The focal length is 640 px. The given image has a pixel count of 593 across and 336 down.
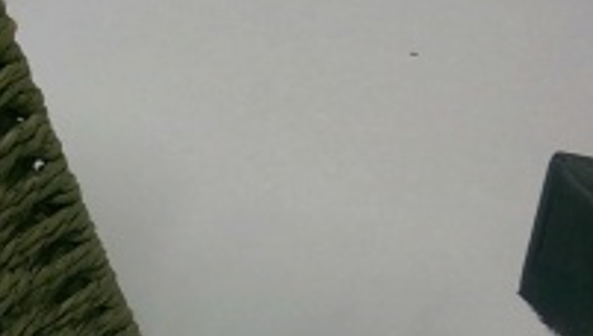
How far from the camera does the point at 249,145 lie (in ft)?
0.82

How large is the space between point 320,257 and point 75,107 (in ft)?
0.48

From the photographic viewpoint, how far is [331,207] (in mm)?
221

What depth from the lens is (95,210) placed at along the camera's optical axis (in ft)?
0.75

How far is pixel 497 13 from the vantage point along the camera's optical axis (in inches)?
12.35

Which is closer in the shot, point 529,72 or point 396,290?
point 396,290

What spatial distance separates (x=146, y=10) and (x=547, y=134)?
0.22 m

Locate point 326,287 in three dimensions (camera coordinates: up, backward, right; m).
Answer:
(-0.036, -0.194, 0.008)

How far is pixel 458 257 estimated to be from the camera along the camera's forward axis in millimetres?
200

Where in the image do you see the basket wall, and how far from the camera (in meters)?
[1, 234], 0.121 meters

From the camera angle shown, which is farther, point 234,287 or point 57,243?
point 234,287

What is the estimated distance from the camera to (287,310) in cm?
18.8

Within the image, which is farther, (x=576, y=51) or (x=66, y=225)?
(x=576, y=51)

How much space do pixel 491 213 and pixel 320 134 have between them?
0.07m

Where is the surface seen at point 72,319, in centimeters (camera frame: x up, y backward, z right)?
(-3.6, -14.6, -5.4)

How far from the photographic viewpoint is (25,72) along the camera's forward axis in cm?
11.2

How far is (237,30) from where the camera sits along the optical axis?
32.9 centimetres

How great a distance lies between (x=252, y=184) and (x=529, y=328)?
0.331ft
